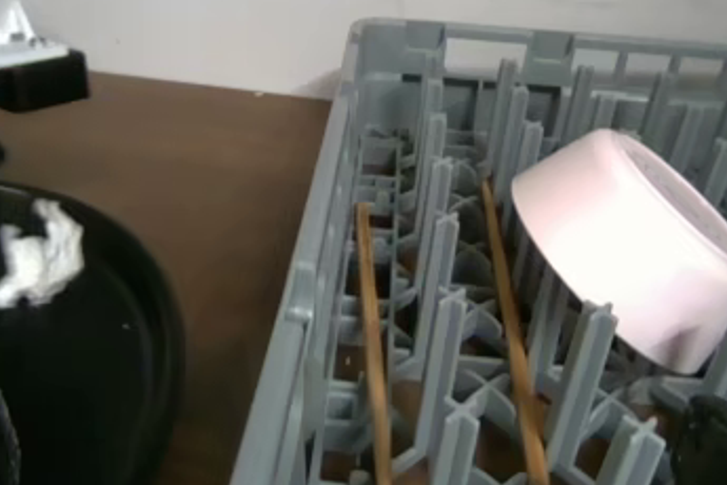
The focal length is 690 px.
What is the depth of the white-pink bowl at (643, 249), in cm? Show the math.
Real span ≈ 10.1 cm
Edge pixels: (550, 156), (723, 329)
Apparent span = sqrt((723 - 550)^2 + (329 - 156)^2) = 245 px
Distance from the camera = focal length * real span / apparent span = 690 * 10.1 / 245 = 28.4 cm
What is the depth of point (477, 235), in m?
0.426
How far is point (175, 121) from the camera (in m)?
0.599
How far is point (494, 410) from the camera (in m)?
0.303
